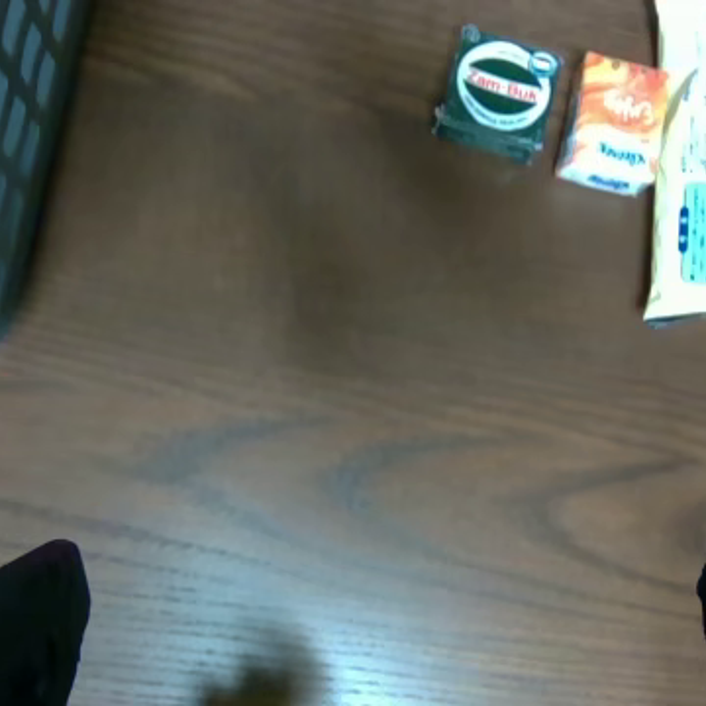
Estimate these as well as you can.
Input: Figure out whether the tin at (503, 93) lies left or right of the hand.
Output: It's right for the tin at (503, 93).
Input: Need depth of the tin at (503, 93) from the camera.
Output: Looks like 36.5 cm.
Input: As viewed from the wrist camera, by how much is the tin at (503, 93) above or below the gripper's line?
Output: About 4.7 cm up.
